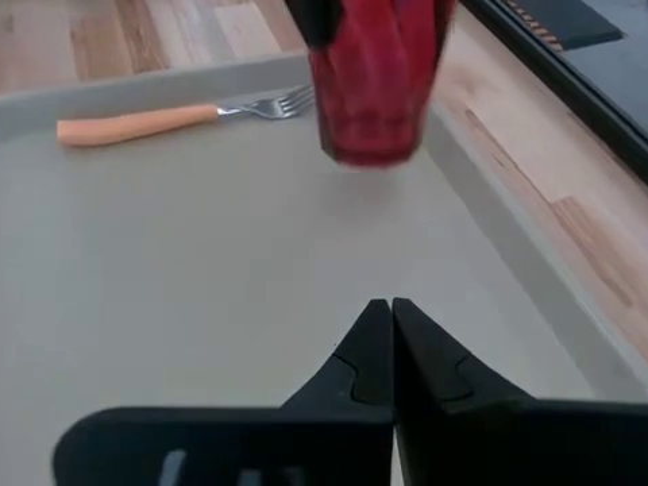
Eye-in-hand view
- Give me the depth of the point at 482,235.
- 30.0cm.
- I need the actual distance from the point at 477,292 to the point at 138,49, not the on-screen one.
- 34.6cm.
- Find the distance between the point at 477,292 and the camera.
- 27.5cm.
